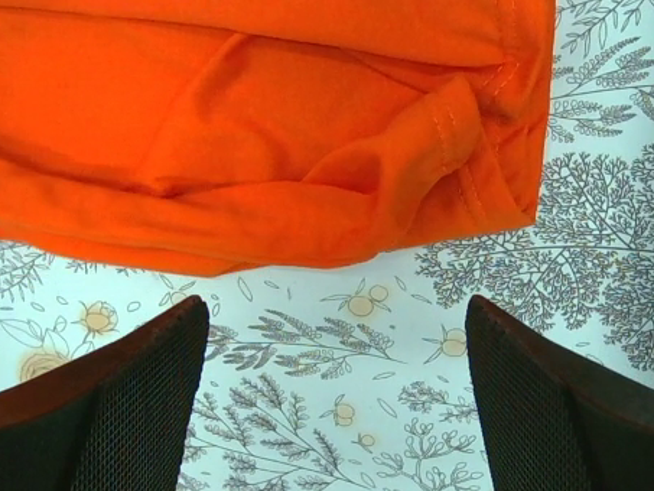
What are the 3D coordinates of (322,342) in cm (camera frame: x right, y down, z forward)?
(-0.2, 4.7, 27.5)

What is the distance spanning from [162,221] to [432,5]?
138 millimetres

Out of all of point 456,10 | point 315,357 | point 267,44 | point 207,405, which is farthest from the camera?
point 207,405

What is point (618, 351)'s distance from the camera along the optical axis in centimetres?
25.1

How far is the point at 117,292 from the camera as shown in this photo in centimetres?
28.6

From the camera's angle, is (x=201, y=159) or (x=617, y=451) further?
(x=201, y=159)

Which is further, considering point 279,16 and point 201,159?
point 201,159

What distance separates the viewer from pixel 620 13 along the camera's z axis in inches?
8.04

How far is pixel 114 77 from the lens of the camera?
240 millimetres

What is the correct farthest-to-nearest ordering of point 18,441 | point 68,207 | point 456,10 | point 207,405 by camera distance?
point 207,405, point 68,207, point 456,10, point 18,441

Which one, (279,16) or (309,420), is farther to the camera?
(309,420)

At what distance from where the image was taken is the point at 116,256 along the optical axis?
26.5cm

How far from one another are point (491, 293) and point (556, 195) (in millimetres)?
51

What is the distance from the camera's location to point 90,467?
3.25 inches

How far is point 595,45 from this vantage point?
20.9 centimetres

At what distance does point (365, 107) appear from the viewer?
0.226 meters

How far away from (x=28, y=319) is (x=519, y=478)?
27.6cm

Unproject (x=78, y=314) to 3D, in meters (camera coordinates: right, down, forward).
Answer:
(-0.128, 0.035, 0.294)

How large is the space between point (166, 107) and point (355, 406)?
0.167 metres

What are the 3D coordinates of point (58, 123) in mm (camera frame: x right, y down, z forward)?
(-120, -54, 253)

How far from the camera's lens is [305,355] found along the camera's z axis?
0.280 meters

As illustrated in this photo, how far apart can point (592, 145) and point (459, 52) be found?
68 millimetres
